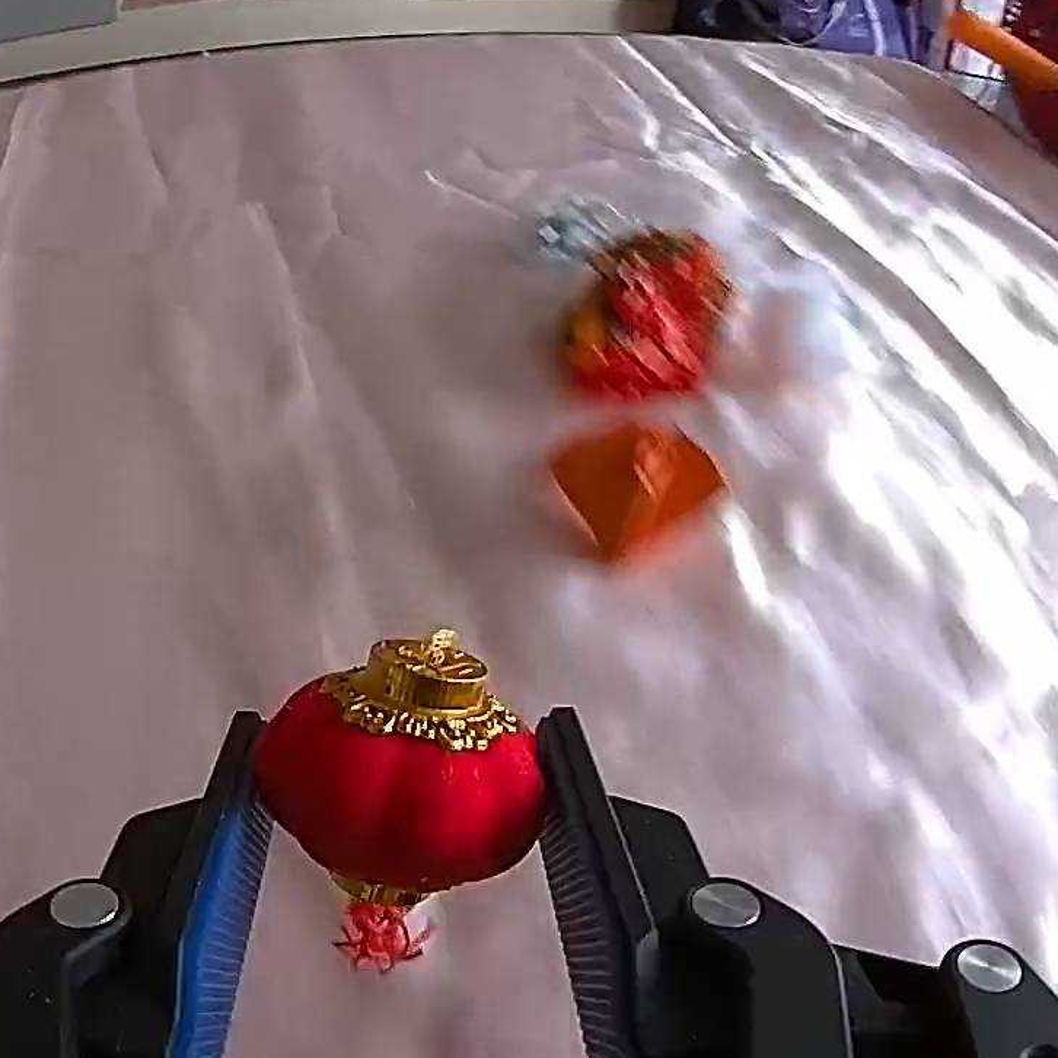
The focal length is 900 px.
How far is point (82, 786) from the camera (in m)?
0.195
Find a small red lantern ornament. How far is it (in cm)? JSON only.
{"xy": [401, 792], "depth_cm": 9.5}
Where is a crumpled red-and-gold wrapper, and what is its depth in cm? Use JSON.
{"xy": [649, 311], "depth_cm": 27.1}
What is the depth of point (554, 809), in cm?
10.1
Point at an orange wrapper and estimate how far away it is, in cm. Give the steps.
Pixel: (634, 486)
Edges: (573, 514), (700, 445)
Size in pixels = √((700 - 573)² + (514 - 445)²) = 145 px
True size ≈ 4.0 cm
Distance = focal length × true size / size in pixels = 900 × 4.0 / 145 = 24.8 cm
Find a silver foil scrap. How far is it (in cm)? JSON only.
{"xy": [561, 230], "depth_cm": 33.3}
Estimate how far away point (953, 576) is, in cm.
24.5
